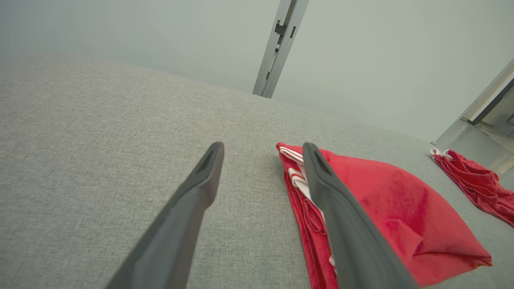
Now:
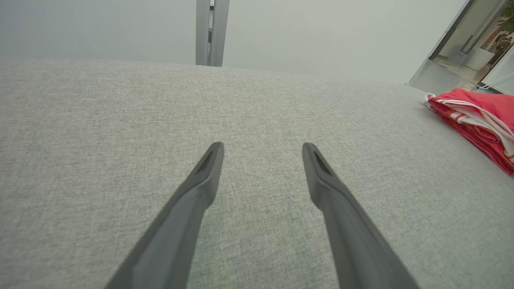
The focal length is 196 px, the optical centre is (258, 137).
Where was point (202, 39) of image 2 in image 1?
[262, 76]
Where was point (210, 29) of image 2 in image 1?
[269, 69]
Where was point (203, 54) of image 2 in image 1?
[259, 89]
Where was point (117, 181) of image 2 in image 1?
[232, 147]
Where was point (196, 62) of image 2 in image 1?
[253, 92]
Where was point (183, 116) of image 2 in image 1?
[259, 125]
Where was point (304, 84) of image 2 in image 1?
[333, 122]
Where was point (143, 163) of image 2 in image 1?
[242, 142]
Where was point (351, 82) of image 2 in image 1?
[371, 128]
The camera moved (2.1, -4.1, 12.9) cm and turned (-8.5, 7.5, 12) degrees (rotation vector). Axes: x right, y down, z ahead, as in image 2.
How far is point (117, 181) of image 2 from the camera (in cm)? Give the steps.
In image 1: (232, 147)
Lens distortion: small
With the camera's turn undone = (232, 147) rotated by (8.5, -7.5, -12) degrees = (205, 126)
Shift in x = 205 - 117 = 88 px
Pixels from centre = 205 - 258 = -53 px
Depth = (focal length * move right - pixels from centre * move ahead) / shift = (196 * 2.1 - (-53) * 12.9) / 88 = (411.6 - (-683.7)) / 88 = 1095.3 / 88 = 12.4 cm
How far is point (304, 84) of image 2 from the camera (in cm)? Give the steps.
In image 1: (333, 122)
Lens distortion: small
With the camera's turn undone = (333, 122) rotated by (8.5, -7.5, -12) degrees = (299, 81)
Shift in x = 299 - 304 = -5 px, too small to triangulate
Depth by eye ≈ 30.2 cm
